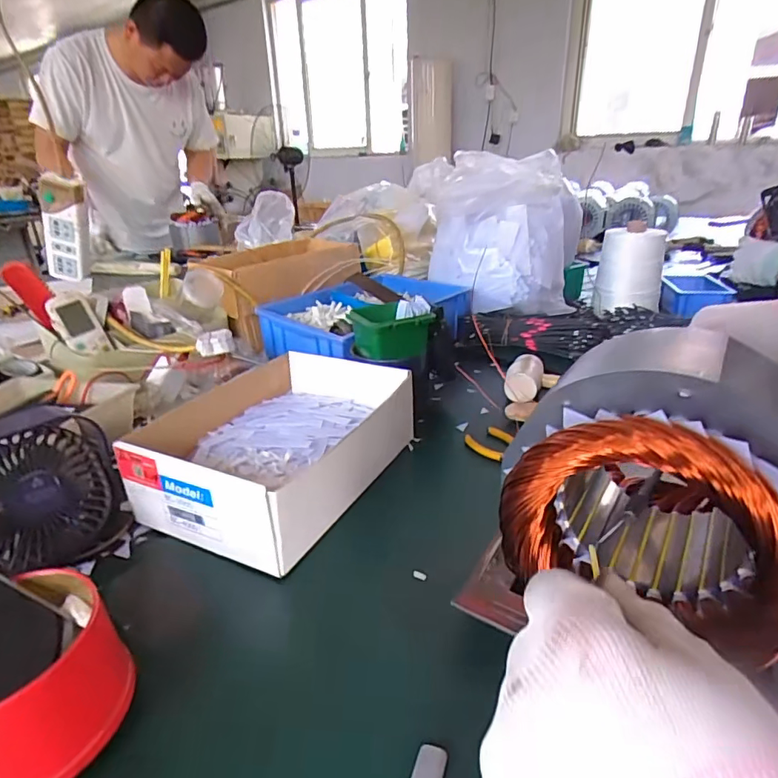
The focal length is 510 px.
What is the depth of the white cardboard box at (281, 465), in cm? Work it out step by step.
Opposite edges: (136, 520), (408, 371)
Real size ~ 30.3 cm
Apparent size = sqrt((408 - 136)**2 + (520 - 371)**2) = 310 px
Depth = focal length * real size / apparent size = 510 * 30.3 / 310 = 49.8 cm
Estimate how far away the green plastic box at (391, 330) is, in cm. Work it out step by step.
Opposite edges: (348, 317), (435, 317)
Real size ~ 10.3 cm
Apparent size = 435 - 348 = 87 px
Depth = focal length * real size / apparent size = 510 * 10.3 / 87 = 60.4 cm
